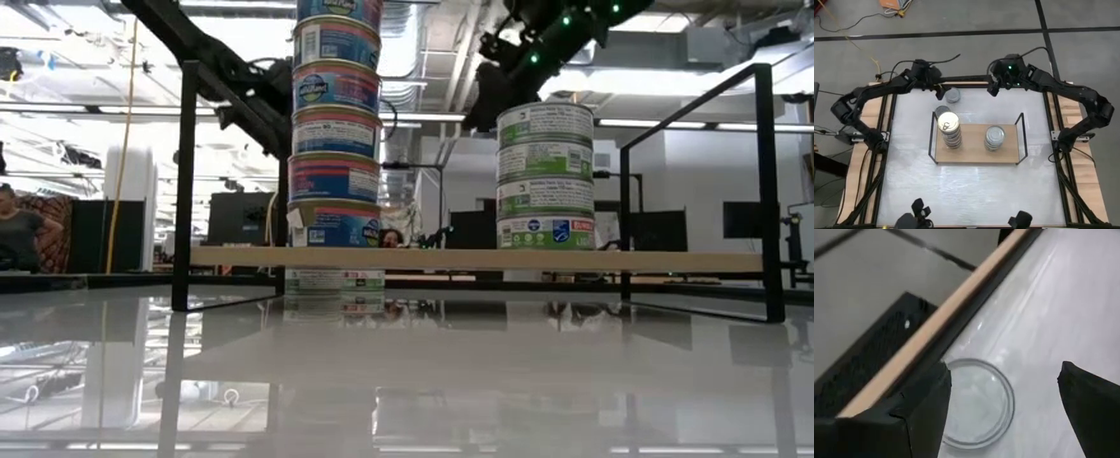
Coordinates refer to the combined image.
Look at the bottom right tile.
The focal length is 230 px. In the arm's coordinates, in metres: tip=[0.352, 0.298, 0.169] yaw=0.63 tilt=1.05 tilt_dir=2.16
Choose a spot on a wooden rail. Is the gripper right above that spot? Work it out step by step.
Wooden rail: pixel (960, 298)
Where the gripper would land: (982, 449)
Error right in the image ≈ -0.034 m
Error up in the image ≈ 0.176 m
Image right, in the arm's axes = (cos(yaw), sin(yaw)) = (cos(0.63), sin(0.63)) = (0.808, 0.589)
Image up, in the arm's axes = (-sin(yaw), cos(yaw)) = (-0.589, 0.808)
Move = error right × image right + error up × image up = -0.034 × (0.808, 0.589) + 0.176 × (-0.589, 0.808) = (-0.131, 0.122) m
Target = tip + move = (0.352, 0.298) + (-0.131, 0.122) = (0.221, 0.420) m
Length of the move = √((-0.131)² + 0.122²) = 0.179 m
Lined up (within 0.02 m)? 0.179 ≥ 0.02, so no
